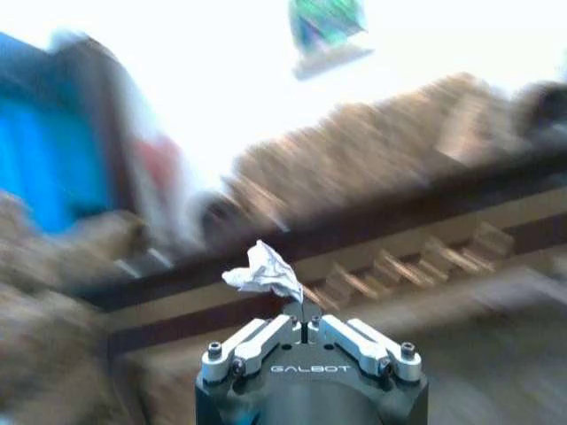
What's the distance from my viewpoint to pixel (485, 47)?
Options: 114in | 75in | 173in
75in
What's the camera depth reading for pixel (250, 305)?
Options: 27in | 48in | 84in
27in
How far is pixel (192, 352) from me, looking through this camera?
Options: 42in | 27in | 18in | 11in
27in
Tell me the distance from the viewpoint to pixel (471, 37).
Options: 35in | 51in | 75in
75in
